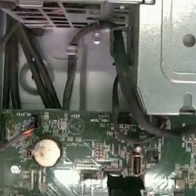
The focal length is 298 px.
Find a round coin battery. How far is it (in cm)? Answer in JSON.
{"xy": [46, 151], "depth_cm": 21.6}
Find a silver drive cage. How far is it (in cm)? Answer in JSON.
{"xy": [190, 4], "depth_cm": 14.2}
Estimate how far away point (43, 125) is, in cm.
22.2
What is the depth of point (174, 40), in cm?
14.2
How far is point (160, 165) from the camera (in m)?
0.225
